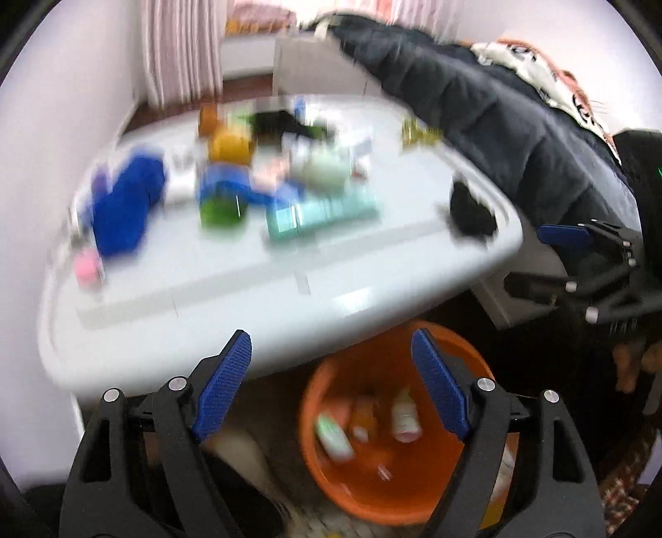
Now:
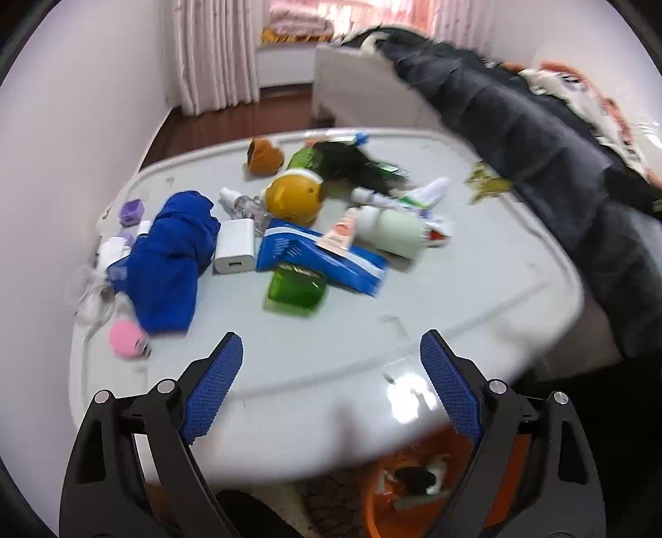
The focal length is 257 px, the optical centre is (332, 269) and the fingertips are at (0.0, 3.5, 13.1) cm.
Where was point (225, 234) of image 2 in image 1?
[174, 183]
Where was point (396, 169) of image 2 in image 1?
[327, 125]
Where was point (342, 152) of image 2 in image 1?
[275, 113]
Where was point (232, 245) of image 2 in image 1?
[178, 190]
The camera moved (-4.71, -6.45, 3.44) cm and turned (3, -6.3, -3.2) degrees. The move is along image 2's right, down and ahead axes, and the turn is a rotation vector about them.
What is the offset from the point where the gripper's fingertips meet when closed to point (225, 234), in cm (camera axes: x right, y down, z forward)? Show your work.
Match in image 1: (174, 183)
Lens distortion: too large to triangulate
Estimated depth: about 23.2 cm
Right of the camera: about -10.4 cm
Down from the camera: about -3.4 cm
Offset = (right, down, depth) - fingertips = (-10.4, -3.4, 23.2) - (0.0, 3.5, 13.1) = (-10.4, -6.9, 10.1) cm
Between the fingers? no
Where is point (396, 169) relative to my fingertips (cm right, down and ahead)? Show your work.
Match in image 1: (327, 125)
Lens distortion: too large to triangulate
Estimated depth: about 32.1 cm
Right of the camera: about 8.6 cm
Down from the camera: about -13.6 cm
Offset = (right, down, depth) - fingertips = (8.6, -13.6, 32.1) - (0.0, 3.5, 13.1) = (8.6, -17.1, 19.0) cm
Between the fingers? no
